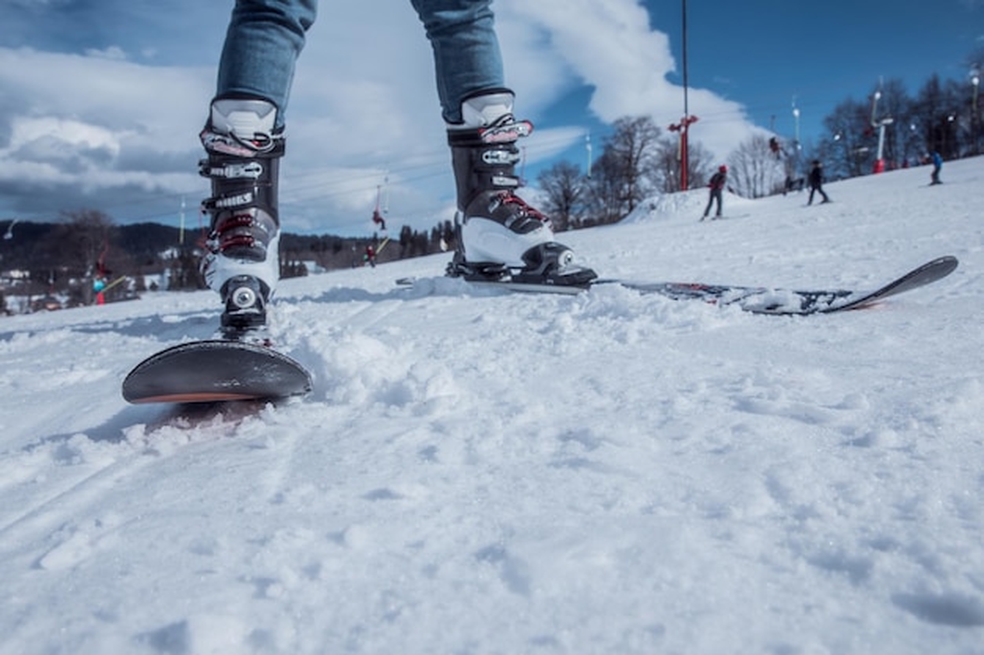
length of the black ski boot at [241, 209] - 39.1 centimetres
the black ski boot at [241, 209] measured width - 12.0 centimetres
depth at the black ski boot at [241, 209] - 114.1 centimetres
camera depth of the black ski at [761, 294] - 110.9 centimetres
